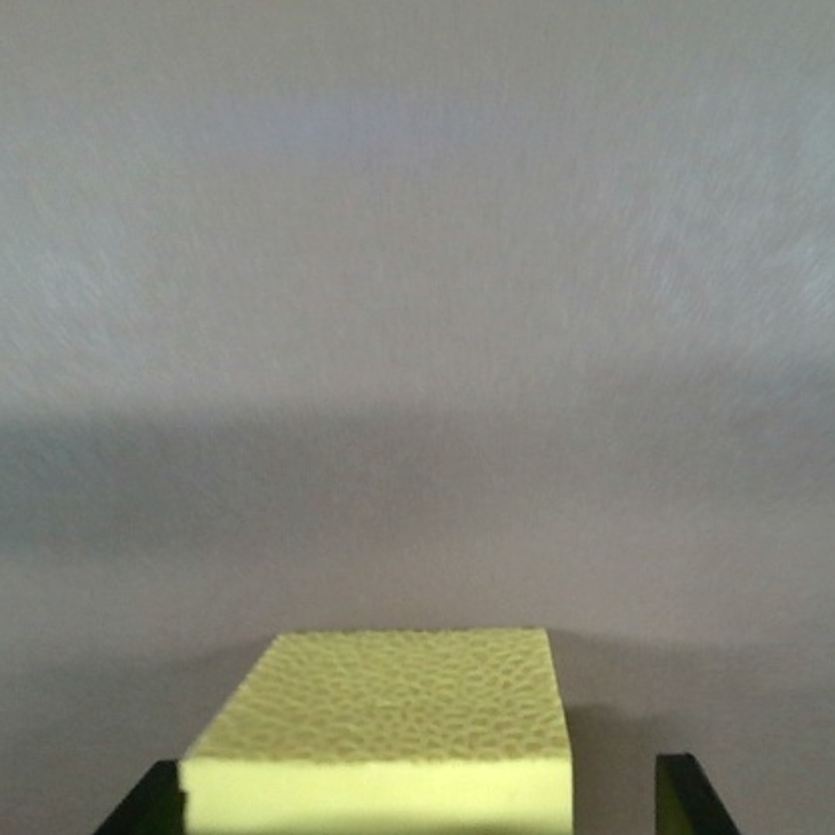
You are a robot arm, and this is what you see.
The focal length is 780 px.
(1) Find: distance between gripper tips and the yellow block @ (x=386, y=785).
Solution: approximately 0.055 metres
